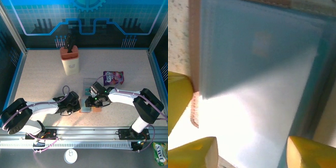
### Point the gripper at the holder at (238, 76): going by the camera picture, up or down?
up

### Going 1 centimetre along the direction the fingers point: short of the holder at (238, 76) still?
yes

